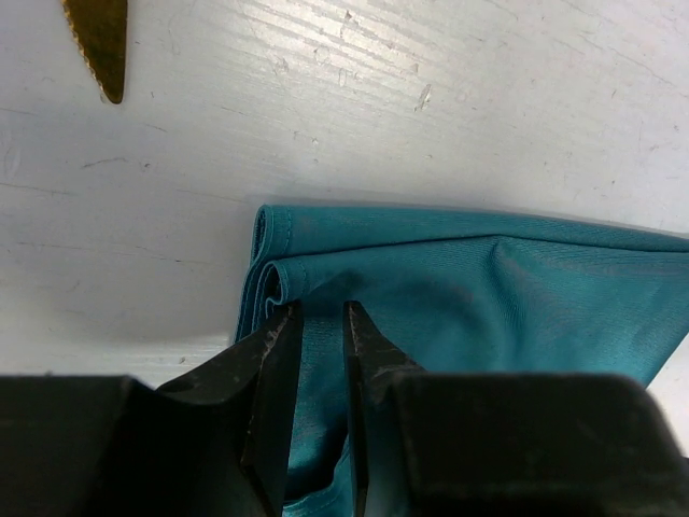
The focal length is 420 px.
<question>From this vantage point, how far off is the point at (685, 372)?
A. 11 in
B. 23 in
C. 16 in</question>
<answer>A. 11 in</answer>
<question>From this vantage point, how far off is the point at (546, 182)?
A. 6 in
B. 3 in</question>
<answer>A. 6 in</answer>
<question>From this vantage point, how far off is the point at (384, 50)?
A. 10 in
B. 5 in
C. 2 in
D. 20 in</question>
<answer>B. 5 in</answer>
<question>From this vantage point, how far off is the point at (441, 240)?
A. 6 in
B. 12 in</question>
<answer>A. 6 in</answer>
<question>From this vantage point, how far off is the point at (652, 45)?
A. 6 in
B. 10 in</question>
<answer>A. 6 in</answer>
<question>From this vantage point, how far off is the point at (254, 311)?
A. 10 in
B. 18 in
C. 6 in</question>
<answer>C. 6 in</answer>
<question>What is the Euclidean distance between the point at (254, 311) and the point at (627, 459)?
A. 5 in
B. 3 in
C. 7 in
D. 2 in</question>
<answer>A. 5 in</answer>
